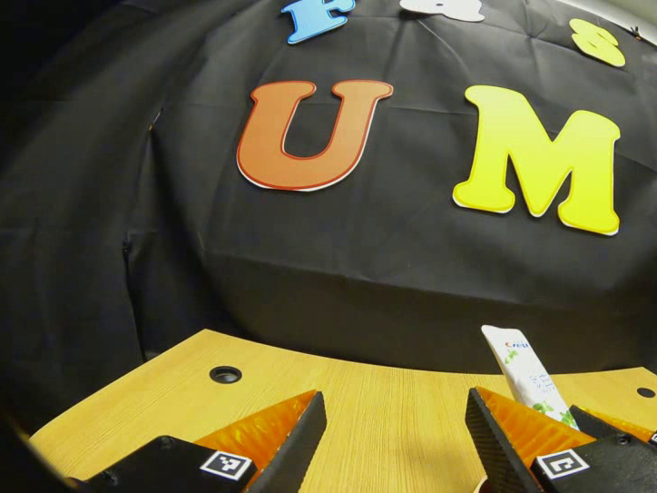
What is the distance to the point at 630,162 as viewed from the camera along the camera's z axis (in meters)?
0.33

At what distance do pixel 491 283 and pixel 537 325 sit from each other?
0.451 ft

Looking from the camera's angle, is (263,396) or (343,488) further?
(263,396)

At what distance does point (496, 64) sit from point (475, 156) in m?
0.29

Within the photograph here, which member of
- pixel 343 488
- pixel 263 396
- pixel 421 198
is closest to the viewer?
pixel 343 488

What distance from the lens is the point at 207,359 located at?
17.05 inches

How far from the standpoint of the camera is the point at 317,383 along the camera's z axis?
396 millimetres

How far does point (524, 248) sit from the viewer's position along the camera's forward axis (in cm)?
40.9

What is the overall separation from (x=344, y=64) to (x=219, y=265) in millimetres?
541

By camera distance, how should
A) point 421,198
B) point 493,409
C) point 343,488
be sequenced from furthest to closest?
point 421,198 → point 343,488 → point 493,409

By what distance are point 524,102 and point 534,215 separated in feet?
0.90

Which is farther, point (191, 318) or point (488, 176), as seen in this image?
point (191, 318)

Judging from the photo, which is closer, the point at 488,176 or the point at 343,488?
the point at 343,488

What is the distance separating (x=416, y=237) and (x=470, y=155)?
197mm

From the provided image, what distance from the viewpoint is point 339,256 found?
1.592ft

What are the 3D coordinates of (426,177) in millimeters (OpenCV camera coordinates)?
(163, -138, 467)

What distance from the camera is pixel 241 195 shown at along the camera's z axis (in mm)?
536

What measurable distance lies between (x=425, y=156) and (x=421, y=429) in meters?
0.49

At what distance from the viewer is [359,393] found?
1.220 ft

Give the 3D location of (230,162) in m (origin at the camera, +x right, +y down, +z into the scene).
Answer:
(-0.207, -0.193, 0.547)

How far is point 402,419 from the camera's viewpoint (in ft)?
1.01

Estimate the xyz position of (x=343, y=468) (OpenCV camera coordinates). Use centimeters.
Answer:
(-0.4, 25.8, 21.9)

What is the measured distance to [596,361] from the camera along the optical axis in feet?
1.16
